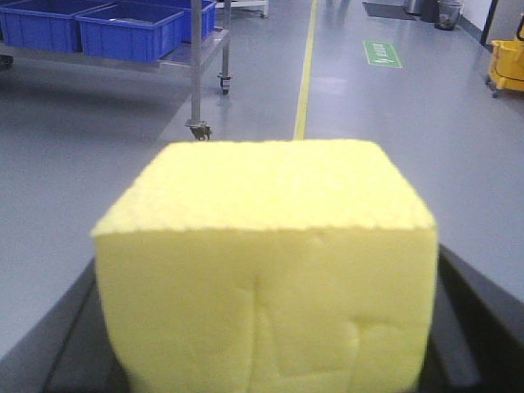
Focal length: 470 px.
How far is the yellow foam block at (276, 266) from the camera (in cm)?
7.6
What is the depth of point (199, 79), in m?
2.13
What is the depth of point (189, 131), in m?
2.39
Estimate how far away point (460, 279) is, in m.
0.09
